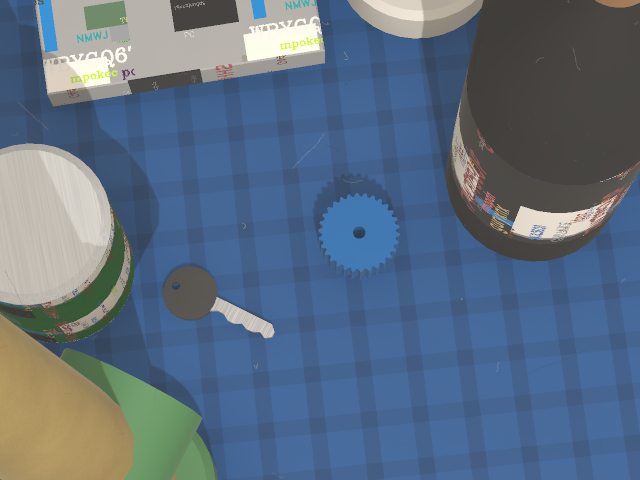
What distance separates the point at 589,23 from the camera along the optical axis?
26.94 inches

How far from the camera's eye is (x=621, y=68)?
2.294 feet

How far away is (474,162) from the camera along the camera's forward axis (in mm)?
849

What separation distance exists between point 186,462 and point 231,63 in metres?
0.20

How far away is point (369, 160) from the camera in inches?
37.97

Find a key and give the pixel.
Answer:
(206, 300)

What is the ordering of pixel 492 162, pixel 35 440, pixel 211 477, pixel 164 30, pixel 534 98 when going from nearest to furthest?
1. pixel 35 440
2. pixel 534 98
3. pixel 492 162
4. pixel 211 477
5. pixel 164 30

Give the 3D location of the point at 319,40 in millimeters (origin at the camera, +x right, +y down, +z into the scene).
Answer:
(0, -100, 956)

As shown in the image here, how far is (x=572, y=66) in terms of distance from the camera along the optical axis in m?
0.70

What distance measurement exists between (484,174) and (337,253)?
11.6 centimetres

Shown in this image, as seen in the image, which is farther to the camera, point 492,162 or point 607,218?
point 607,218

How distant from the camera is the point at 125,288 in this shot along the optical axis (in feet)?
3.05

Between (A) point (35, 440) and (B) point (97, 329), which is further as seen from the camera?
(B) point (97, 329)

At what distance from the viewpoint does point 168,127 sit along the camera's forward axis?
969 mm

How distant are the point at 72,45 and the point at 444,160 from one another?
196 millimetres

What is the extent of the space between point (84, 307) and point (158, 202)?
97 mm

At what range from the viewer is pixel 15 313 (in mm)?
868

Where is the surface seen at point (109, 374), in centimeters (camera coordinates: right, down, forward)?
(-8.3, 5.3, 75.1)
